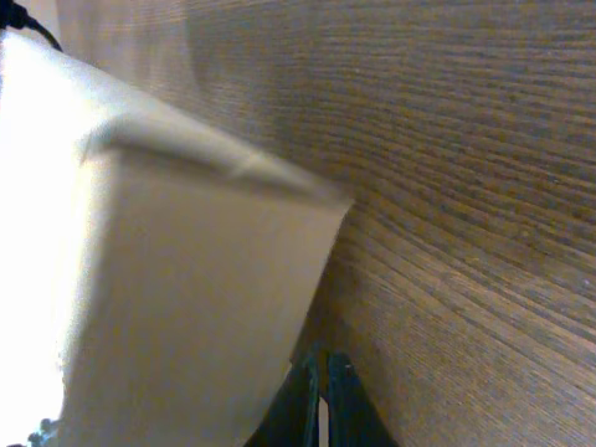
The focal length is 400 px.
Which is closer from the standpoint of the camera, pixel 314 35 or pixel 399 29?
pixel 399 29

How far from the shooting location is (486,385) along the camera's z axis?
12.2 centimetres

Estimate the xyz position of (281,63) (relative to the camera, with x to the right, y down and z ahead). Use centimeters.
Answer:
(-0.7, -7.5, 18.9)

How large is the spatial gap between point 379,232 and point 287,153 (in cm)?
6.8

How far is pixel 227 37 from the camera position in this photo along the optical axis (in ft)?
0.745

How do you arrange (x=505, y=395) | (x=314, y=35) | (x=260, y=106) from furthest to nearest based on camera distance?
(x=260, y=106), (x=314, y=35), (x=505, y=395)

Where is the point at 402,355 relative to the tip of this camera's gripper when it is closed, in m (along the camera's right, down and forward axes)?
(0.034, 0.016, 0.056)

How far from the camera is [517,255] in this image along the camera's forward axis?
108mm

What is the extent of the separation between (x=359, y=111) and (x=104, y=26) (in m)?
0.425

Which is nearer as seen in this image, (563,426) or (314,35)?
(563,426)

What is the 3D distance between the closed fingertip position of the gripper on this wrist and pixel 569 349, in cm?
6.5

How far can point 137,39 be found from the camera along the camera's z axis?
1.202 ft

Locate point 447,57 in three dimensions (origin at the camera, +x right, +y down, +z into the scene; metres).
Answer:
(0.045, -0.050, 0.117)

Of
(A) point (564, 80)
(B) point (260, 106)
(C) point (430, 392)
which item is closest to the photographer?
(A) point (564, 80)

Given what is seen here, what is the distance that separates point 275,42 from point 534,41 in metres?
0.124

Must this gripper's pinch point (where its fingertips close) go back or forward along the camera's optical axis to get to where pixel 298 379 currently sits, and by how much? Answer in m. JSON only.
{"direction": "back", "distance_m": 0.018}

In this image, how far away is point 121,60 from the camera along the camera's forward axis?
1.373 ft

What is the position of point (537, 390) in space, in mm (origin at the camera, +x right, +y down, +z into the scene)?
(68, 47, 109)

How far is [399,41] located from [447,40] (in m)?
0.019

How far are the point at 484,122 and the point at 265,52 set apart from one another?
4.89 inches

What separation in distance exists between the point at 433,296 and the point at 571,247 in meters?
0.048

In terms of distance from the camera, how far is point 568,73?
92 mm

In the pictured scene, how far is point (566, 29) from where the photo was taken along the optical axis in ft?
0.296

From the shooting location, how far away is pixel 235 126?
23.5 centimetres

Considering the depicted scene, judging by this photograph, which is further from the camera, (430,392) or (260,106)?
(260,106)

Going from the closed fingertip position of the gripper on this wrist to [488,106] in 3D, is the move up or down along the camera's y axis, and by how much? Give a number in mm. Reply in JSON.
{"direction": "up", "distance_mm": 67}

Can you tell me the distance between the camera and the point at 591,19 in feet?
0.283
